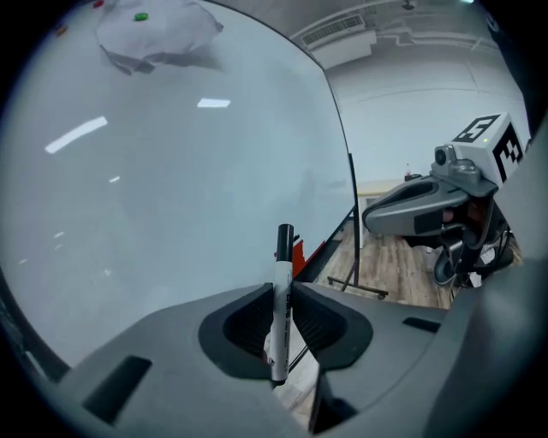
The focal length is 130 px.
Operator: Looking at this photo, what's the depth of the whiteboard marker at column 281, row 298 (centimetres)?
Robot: 10.5 centimetres
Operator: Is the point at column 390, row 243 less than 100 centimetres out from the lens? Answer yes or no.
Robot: No
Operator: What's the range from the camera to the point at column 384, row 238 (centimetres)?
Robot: 145.4 centimetres
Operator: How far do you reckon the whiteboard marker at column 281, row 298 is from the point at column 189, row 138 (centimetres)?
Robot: 24.5 centimetres
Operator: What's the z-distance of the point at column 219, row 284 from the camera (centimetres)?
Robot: 20.7 centimetres
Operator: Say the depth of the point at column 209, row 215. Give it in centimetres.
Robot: 19.3 centimetres
